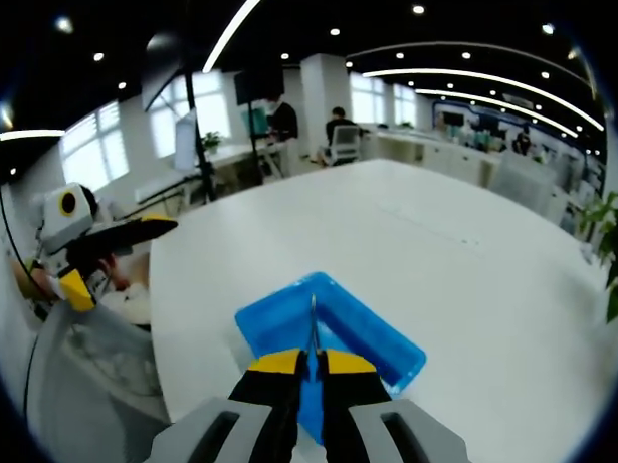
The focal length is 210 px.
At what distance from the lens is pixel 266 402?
0.051m

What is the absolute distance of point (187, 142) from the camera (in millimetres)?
685

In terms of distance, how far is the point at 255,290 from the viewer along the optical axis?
1.039 ft

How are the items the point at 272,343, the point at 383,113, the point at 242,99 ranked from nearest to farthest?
the point at 272,343 → the point at 242,99 → the point at 383,113

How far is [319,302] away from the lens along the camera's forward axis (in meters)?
0.277

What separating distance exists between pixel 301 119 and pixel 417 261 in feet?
15.255

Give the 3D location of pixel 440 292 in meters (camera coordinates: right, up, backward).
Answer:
(0.204, -0.091, -0.274)

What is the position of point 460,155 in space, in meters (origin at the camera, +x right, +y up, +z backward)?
(1.720, 0.911, -1.872)

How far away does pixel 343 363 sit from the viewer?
8.2cm

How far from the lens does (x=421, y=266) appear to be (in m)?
0.331

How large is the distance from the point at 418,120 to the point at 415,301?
24.344 ft

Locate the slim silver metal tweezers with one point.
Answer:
(314, 330)

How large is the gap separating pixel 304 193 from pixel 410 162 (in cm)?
329.4

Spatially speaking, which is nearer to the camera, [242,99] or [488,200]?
[488,200]

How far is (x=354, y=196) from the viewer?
0.627 metres

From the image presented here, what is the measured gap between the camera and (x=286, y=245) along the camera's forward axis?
422 mm

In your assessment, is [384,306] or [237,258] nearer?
[384,306]

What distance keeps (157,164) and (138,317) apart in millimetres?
3841
